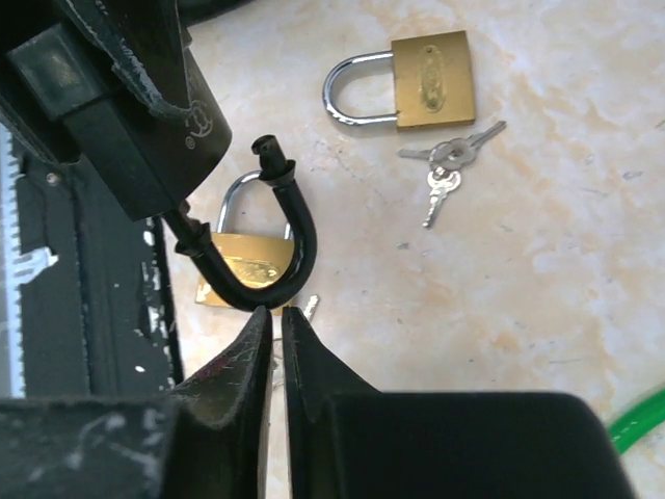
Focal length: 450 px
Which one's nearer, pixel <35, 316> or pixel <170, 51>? Pixel <170, 51>.
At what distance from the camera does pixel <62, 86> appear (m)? 0.092 metres.
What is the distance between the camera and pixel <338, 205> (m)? 0.313 metres.
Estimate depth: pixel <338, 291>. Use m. 0.300 metres.
